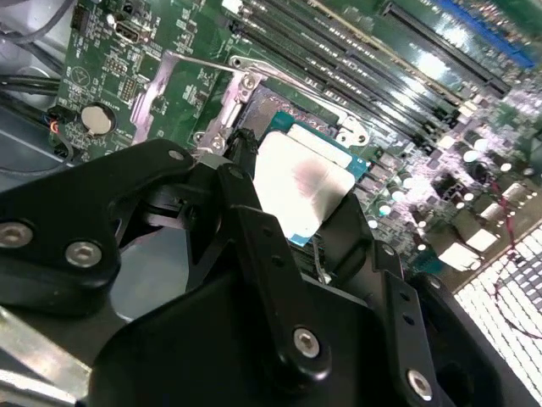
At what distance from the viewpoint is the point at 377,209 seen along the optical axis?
249mm

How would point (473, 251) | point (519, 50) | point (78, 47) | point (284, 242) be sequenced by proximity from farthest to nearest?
1. point (473, 251)
2. point (78, 47)
3. point (519, 50)
4. point (284, 242)

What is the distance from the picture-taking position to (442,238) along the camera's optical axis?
0.806 ft

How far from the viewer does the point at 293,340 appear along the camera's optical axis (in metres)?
0.062

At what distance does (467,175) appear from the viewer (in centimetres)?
23.4

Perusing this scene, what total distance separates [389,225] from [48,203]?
238mm

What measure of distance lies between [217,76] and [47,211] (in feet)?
0.545

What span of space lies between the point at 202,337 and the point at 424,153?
211 mm

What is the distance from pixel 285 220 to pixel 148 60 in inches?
5.41

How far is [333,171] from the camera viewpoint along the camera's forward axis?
14.5 centimetres

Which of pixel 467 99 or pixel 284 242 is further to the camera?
pixel 467 99

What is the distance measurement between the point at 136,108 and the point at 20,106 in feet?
0.490

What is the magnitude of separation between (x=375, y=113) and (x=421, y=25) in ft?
0.177

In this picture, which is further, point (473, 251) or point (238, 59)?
point (473, 251)

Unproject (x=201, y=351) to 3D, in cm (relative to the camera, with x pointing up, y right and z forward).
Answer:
(-2.8, -1.3, 6.1)

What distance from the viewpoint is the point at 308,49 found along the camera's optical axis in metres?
0.197

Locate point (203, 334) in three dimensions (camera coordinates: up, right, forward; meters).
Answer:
(-0.026, -0.013, 0.064)

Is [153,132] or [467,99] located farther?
[153,132]

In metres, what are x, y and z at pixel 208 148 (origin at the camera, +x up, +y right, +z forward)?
(0.035, -0.041, 0.227)

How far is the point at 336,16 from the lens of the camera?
0.617 ft

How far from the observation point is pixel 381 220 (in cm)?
25.8

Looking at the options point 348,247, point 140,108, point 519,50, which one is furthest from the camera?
point 519,50

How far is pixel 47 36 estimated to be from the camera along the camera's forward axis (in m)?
0.219
